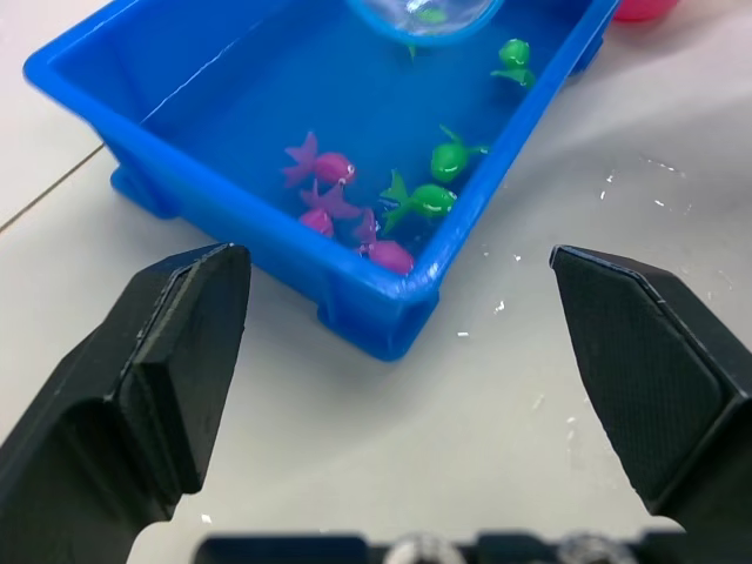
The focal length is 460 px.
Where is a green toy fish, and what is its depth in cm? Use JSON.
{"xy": [515, 53], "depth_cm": 27.2}
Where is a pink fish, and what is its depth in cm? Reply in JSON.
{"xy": [333, 202], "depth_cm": 23.5}
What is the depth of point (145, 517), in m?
0.064
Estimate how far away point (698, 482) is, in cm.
6.1
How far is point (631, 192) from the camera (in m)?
0.280
